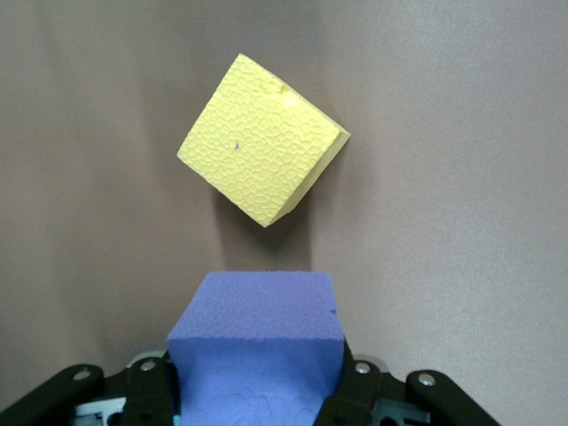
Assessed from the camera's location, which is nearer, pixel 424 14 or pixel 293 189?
pixel 293 189

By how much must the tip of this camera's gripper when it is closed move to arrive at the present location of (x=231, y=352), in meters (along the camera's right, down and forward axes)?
(-0.007, -0.019, -0.055)

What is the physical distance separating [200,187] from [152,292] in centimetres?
9.4

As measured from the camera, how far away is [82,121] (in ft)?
0.823

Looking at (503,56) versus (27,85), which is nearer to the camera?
(503,56)

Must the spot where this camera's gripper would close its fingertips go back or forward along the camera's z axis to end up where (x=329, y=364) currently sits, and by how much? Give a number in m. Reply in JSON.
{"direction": "back", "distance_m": 0.054}

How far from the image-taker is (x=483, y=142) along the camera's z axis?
0.633 feet

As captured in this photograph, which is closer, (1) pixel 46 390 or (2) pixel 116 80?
(1) pixel 46 390

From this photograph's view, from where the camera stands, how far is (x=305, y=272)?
0.514 ft

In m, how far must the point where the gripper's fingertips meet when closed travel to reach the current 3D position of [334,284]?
0.079

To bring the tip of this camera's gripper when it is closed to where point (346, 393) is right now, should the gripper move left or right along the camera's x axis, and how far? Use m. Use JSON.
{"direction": "right", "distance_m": 0.027}

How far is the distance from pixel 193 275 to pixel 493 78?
22.7 cm

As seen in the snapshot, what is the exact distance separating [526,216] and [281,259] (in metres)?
0.149

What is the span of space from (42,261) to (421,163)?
303 millimetres

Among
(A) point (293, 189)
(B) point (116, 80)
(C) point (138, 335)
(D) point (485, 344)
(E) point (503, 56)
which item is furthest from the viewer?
(C) point (138, 335)

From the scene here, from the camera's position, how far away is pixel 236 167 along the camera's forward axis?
16.3 centimetres

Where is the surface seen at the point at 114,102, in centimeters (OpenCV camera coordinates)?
(-12.3, -8.1, 24.2)

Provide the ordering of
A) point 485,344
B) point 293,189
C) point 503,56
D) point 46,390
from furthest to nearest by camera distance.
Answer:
point 485,344
point 503,56
point 293,189
point 46,390

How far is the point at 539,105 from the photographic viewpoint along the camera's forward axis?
183 millimetres

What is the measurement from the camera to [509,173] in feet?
0.632

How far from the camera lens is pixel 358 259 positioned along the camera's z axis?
222mm

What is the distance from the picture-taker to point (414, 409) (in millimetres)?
102

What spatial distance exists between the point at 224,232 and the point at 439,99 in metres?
0.159

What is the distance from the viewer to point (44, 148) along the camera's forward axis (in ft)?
0.863

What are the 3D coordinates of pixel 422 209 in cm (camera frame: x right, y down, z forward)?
(8.2, -0.5, 20.7)

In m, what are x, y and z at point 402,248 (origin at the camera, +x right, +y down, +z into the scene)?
(0.072, 0.020, 0.215)

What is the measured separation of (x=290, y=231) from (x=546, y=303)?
15.9 centimetres
